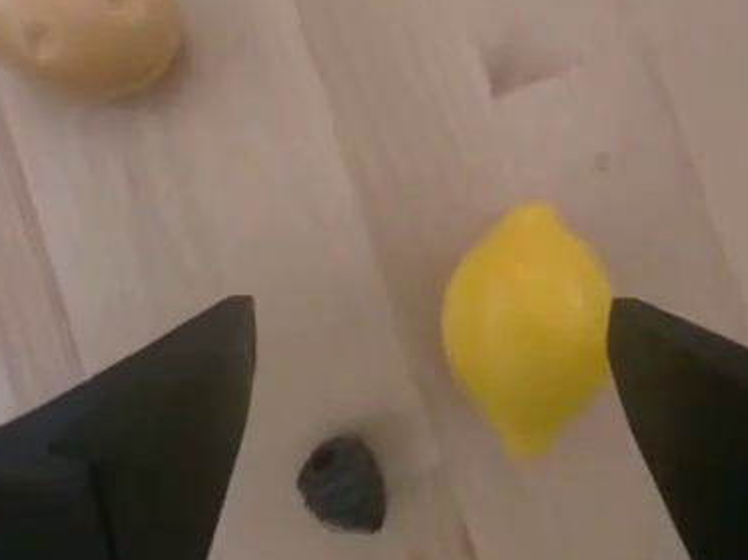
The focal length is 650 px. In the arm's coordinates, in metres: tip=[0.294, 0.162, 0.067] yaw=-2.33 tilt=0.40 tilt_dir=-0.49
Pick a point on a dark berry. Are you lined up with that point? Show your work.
Dark berry: pixel (344, 483)
Going straight down, the gripper lands at: (450, 298)
Error right in the picture ≈ -0.028 m
Error up in the picture ≈ -0.050 m
Picture right, in the arm's axes = (cos(yaw), sin(yaw)) = (cos(-2.33), sin(-2.33)) = (-0.688, -0.725)
Picture up, in the arm's axes = (-sin(yaw), cos(yaw)) = (0.725, -0.688)
Move = error right * picture right + error up * picture up = -0.028 * (-0.688, -0.725) + (-0.050) * (0.725, -0.688) = (-0.017, 0.055) m
Target = tip + move = (0.294, 0.162) + (-0.017, 0.055) = (0.277, 0.217) m
Length of the move = sqrt((-0.017)^2 + 0.055^2) = 0.058 m
Lined up (within 0.02 m)? 0.058 >= 0.02, so no
